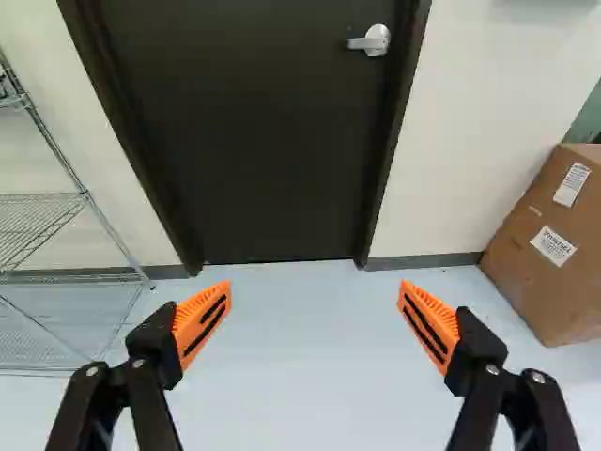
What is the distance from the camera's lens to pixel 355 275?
1.269 m

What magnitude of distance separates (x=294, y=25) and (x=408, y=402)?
1347 millimetres

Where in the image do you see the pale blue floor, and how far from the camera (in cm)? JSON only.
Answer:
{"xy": [300, 357], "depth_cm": 93.9}

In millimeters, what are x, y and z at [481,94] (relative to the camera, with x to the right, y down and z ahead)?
(607, -494, 774)

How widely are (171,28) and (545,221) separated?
1.563 metres

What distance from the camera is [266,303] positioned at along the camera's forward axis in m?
1.135

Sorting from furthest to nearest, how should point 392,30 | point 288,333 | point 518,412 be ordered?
point 288,333
point 392,30
point 518,412

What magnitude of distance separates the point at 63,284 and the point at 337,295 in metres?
1.527

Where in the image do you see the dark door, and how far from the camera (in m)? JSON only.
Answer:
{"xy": [253, 140], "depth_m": 0.903}

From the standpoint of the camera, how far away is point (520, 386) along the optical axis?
98 millimetres

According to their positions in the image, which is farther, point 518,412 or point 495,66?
point 495,66

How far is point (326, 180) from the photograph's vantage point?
3.382ft

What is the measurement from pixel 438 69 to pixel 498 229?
0.881 m

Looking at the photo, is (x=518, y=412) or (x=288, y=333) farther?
(x=288, y=333)

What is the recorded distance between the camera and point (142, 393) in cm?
9.0

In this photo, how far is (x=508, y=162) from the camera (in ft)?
3.044

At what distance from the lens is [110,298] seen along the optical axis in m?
1.160

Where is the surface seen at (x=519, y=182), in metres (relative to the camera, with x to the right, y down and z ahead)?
(0.951, -0.235, 0.990)

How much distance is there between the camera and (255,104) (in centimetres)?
81.8
